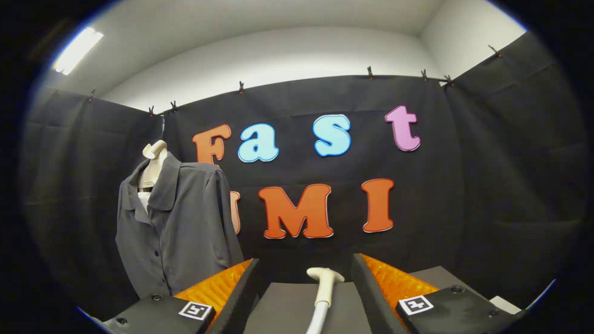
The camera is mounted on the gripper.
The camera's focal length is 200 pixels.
Input: What's the depth of the surface at (421, 206) in this frame, in metres? A rough figure will do. Reply in plain English.
Output: It's 0.97 metres away.
Input: Let me check the distance from the surface at (286, 189) to the surface at (201, 126). [metres] A rough figure will do. Reply in plain English.
Output: That's roughly 0.76 metres.
Input: Give me the range from the camera to the surface at (341, 59). [metres] A rough figure will do. Reply in plain English.
Output: About 1.57 metres from the camera.
